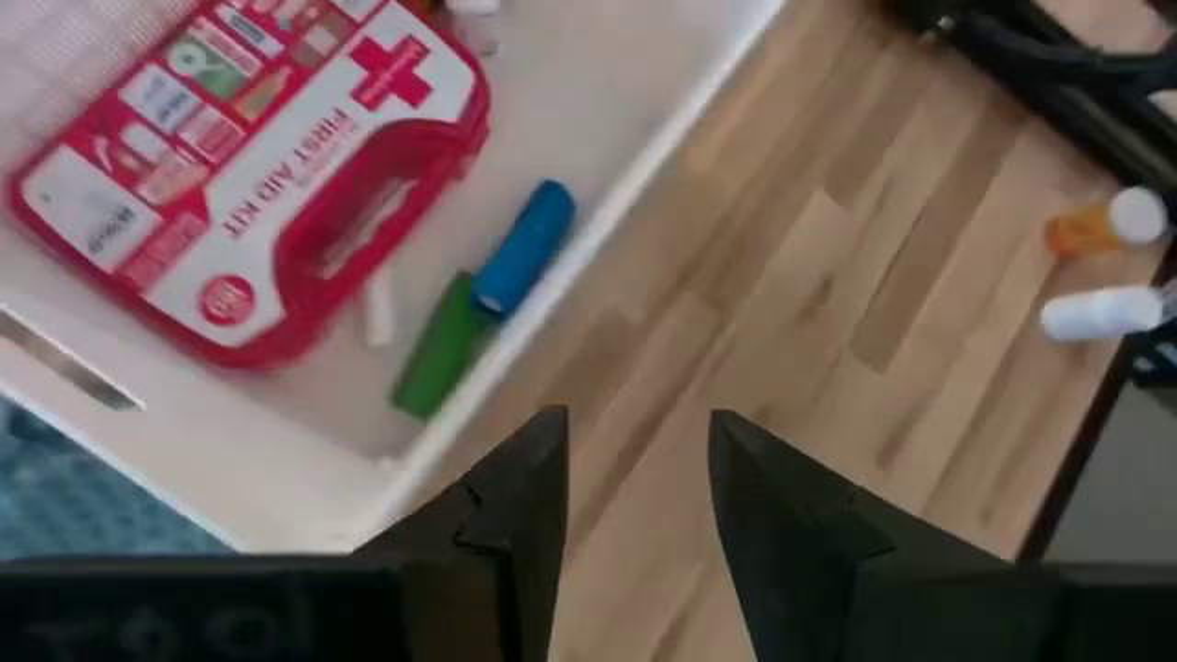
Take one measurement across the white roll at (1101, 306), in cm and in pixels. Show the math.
Real size ≈ 4.1 cm
Endpoints: (1100, 288), (1104, 338)
Size in the image = √((1104 − 1100)² + (338 − 288)²) = 50 px
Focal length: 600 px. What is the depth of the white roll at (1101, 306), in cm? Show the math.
Depth = focal length × real size / size in the image = 600 × 4.1 / 50 = 49.2 cm
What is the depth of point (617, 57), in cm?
46.8
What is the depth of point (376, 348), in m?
0.403
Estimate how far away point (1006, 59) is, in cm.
52.9
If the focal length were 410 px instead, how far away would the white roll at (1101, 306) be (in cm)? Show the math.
Depth = focal length × real size / size in the image = 410 × 4.1 / 50 = 33.6 cm
